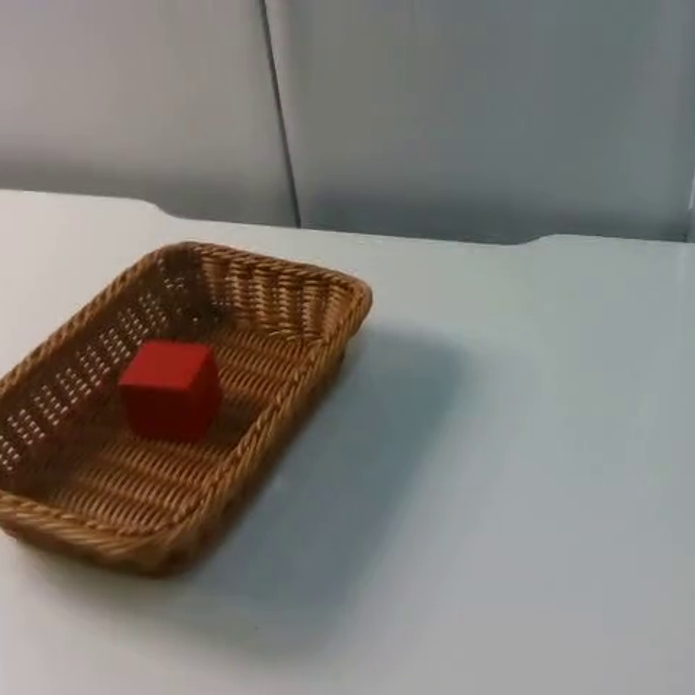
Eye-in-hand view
If you push the red cube at <168, 384> toward the centre of the photo, on which side of it are you, right or left?

left

To tow the basket at <110, 498> toward the nearer side edge of the picture, do you pull it right?

no

If the wrist turned the camera away from the basket at <110, 498>, would it be turning right or left?

right

